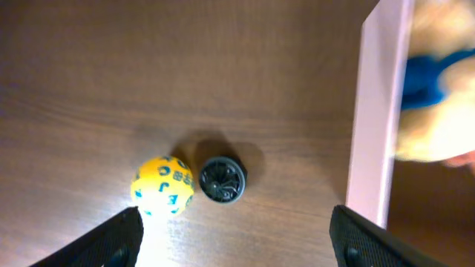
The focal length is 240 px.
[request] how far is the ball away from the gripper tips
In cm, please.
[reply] 15.9 centimeters
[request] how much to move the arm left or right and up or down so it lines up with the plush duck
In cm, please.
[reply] right by 13.4 centimeters, then up by 0.2 centimeters
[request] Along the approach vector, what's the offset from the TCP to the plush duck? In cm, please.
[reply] 7.4 centimeters
